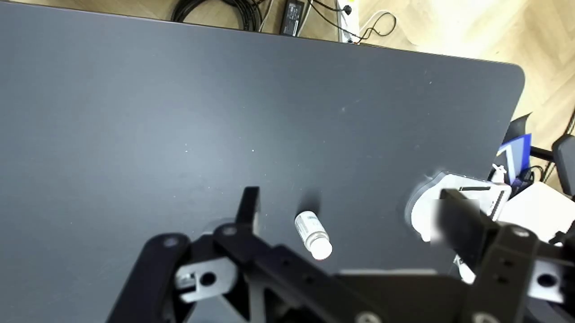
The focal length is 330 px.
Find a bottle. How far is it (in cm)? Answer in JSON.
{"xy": [312, 234], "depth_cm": 64.7}
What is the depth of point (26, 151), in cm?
52.6
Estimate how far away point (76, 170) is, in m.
0.56
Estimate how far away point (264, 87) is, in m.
0.59
